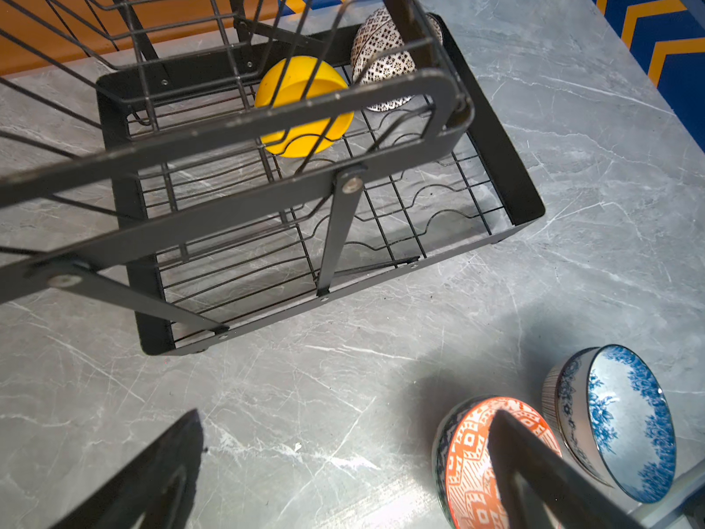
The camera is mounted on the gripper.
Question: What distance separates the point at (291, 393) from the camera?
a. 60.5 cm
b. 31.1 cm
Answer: b. 31.1 cm

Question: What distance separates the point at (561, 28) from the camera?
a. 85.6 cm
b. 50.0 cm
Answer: b. 50.0 cm

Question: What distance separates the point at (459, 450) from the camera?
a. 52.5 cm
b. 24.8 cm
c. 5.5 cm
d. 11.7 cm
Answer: b. 24.8 cm

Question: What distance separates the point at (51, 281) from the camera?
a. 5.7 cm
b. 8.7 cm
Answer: b. 8.7 cm

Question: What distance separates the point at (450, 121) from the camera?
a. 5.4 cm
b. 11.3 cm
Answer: b. 11.3 cm

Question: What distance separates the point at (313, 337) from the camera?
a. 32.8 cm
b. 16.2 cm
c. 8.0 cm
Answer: a. 32.8 cm

